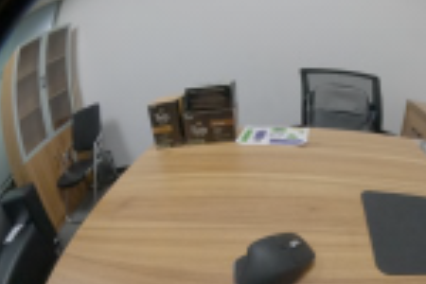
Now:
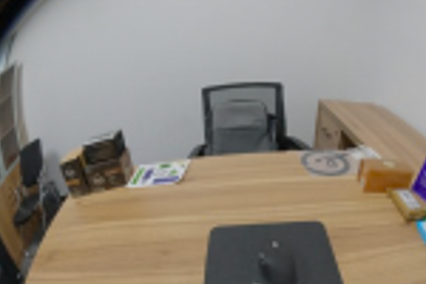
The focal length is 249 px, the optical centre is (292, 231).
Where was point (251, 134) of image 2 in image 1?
[353, 120]
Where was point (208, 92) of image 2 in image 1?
[307, 73]
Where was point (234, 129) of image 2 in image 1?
[335, 112]
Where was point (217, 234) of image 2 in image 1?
[369, 197]
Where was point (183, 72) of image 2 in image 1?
[268, 55]
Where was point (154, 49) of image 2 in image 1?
[238, 28]
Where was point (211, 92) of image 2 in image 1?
[309, 73]
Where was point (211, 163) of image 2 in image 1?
[333, 134]
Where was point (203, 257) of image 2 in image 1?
[360, 218]
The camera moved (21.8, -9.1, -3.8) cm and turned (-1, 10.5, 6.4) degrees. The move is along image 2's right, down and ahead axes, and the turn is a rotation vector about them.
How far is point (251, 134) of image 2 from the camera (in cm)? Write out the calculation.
Same point in image 1: (353, 120)
Lens distortion: too large to triangulate
Depth ≈ 110.3 cm
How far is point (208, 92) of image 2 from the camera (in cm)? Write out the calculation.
Same point in image 1: (307, 73)
Lens distortion: too large to triangulate
Depth ≈ 107.4 cm
